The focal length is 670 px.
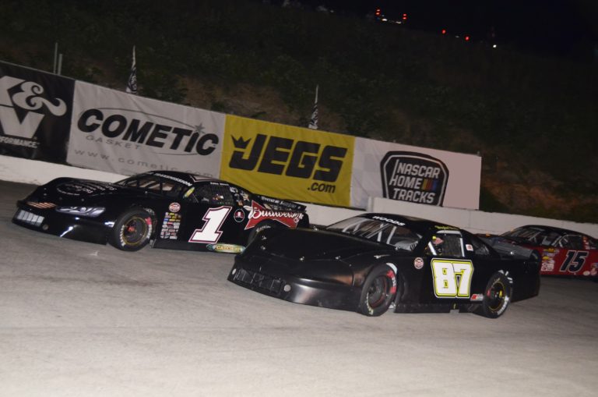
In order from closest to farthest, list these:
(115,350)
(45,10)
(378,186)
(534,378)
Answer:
(115,350) < (534,378) < (378,186) < (45,10)

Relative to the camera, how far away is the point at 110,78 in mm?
24750

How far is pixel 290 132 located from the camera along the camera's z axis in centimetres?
1986

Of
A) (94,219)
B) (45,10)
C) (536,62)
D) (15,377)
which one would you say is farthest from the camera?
(536,62)

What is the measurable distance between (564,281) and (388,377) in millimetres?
10874

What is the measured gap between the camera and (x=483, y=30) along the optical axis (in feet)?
138

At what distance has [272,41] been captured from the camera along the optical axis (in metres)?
31.4

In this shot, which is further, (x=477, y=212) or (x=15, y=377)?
(x=477, y=212)

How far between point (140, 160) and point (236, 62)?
37.4ft

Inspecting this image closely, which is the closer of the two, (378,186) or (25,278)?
(25,278)

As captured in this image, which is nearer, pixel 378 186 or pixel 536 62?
pixel 378 186

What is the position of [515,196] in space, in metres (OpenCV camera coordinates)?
(8.91, -0.10, 27.58)

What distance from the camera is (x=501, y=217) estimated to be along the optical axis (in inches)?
834

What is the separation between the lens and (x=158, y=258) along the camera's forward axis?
9.55 m

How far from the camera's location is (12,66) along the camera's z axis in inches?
651

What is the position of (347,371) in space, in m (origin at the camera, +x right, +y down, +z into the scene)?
(0.41, 1.45, 5.61)

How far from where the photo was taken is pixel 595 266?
15.7 metres

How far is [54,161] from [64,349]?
1295 centimetres

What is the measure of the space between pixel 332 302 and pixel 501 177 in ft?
73.6

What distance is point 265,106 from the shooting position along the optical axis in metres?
26.9

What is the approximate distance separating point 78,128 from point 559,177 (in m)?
21.3

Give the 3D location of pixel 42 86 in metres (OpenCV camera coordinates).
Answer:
(-6.45, -2.80, 16.88)

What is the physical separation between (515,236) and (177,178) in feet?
27.8
